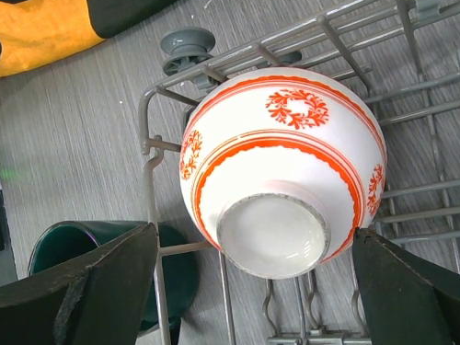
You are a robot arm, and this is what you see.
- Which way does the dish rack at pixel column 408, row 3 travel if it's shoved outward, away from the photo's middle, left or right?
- Right
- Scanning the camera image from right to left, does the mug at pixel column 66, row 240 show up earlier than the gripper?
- No
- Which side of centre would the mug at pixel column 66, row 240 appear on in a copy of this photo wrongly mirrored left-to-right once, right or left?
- Right
